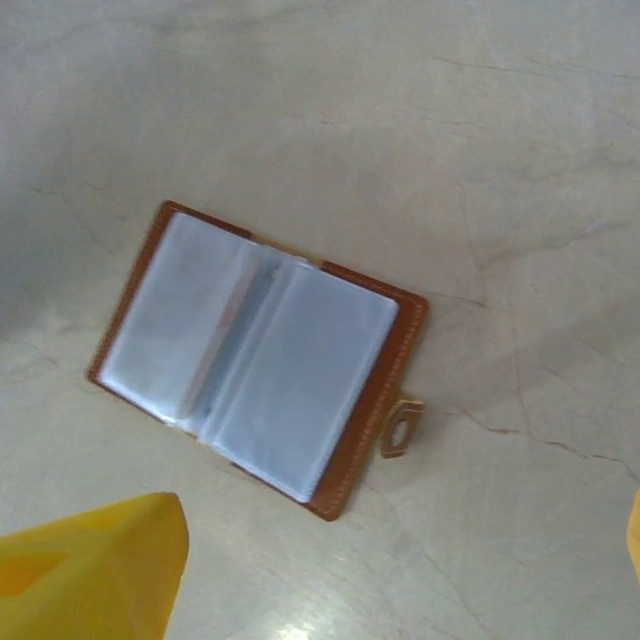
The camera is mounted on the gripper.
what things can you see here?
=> an open card holder, yellow gripper fingers, a marbled surface
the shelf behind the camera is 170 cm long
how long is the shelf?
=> 170 cm
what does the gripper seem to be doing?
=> maybe getting ready to pick something up
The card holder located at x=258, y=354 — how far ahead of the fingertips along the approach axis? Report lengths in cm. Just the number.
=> 14.3
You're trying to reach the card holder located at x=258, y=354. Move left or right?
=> left
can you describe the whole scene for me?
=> a brown card holder with clear plastic sleeves lies open on a pale, marbled surface with thin reddish veins. parts of a yellow gripper show at the lower left and right edges. there's a bright reflection near the bottom.
